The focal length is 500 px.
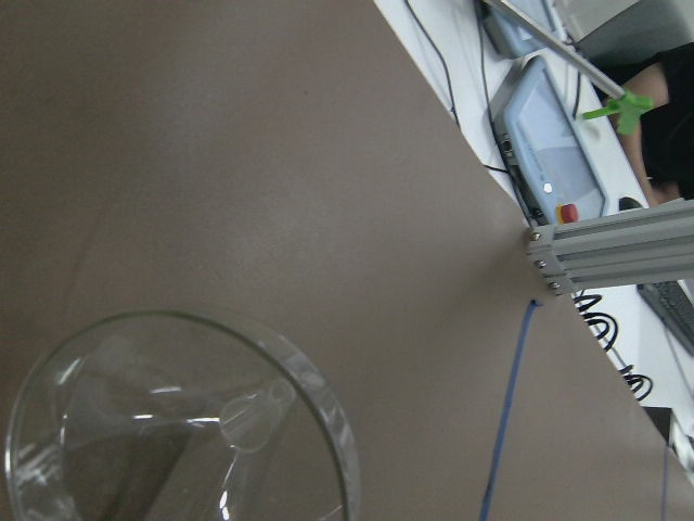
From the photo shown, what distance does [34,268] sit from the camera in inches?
7.17

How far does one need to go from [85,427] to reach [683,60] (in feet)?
5.259

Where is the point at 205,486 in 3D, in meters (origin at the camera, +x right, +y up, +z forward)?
(-0.060, -0.095, 0.213)

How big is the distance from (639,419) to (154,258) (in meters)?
0.629

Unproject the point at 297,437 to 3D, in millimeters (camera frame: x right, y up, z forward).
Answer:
(-25, -88, 252)

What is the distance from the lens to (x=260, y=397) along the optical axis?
238 mm

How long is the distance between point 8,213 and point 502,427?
0.353 metres

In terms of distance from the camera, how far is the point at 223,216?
242 mm

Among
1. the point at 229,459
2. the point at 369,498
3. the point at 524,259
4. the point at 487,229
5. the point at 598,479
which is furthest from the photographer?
the point at 598,479

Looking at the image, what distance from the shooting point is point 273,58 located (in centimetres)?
28.1

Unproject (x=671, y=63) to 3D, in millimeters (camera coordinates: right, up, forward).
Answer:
(862, 529, 1329)

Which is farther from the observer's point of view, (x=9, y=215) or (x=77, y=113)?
(x=77, y=113)

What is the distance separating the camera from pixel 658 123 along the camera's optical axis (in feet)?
4.609

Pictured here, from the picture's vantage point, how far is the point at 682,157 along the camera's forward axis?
4.679 feet

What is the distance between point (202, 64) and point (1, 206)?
0.116 metres

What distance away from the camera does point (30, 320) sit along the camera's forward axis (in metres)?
0.179

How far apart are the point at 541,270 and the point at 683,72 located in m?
1.226

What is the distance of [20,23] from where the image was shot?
19.0cm

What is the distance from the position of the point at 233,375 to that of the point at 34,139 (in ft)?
0.409

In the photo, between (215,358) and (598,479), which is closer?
(215,358)

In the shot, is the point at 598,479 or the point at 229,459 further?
the point at 598,479

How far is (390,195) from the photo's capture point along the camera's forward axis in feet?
1.102

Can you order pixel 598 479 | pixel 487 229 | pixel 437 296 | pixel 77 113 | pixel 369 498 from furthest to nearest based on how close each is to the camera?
pixel 598 479
pixel 487 229
pixel 437 296
pixel 369 498
pixel 77 113
